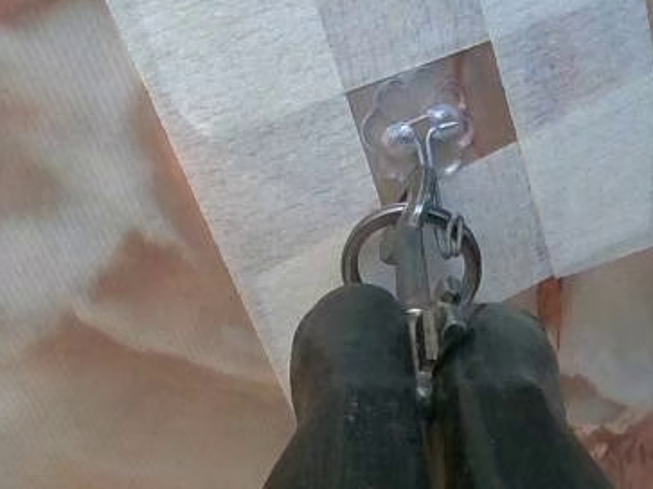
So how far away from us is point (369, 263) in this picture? Roughly 14.3 cm
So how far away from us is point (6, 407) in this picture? Roughly 14.0 cm
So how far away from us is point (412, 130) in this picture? Roughly 13.5 cm
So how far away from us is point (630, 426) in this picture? Roughly 17.3 cm
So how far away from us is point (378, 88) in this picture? Roughly 13.2 cm
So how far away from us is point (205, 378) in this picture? Roughly 14.6 cm
